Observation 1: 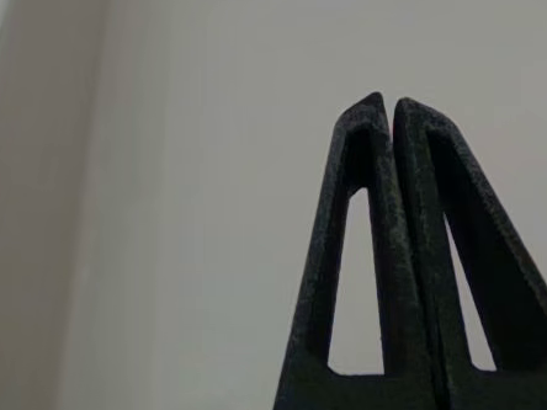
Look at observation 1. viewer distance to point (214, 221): 231 mm.
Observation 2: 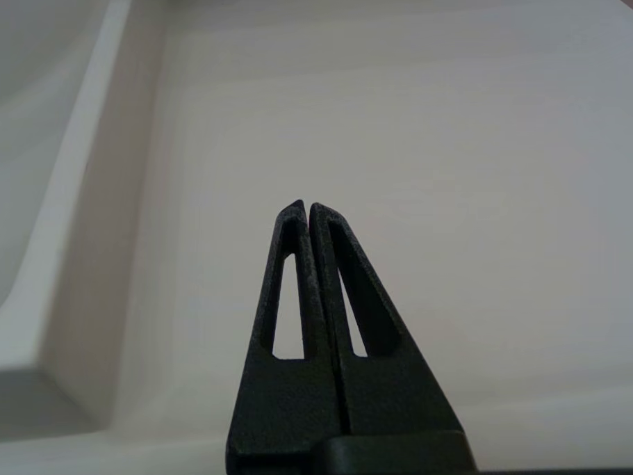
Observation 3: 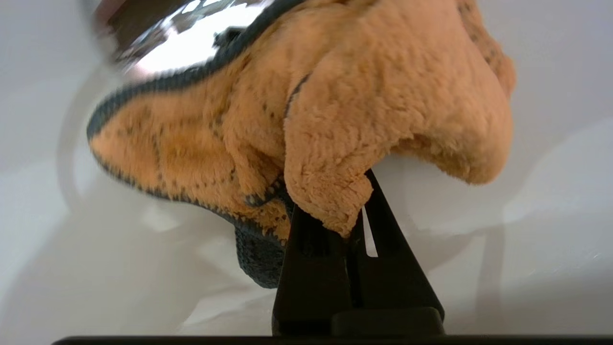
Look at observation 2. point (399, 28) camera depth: 363 mm.
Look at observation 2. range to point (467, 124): 290 mm.
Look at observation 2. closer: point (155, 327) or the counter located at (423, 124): Point (155, 327).
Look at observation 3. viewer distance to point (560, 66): 117 mm.
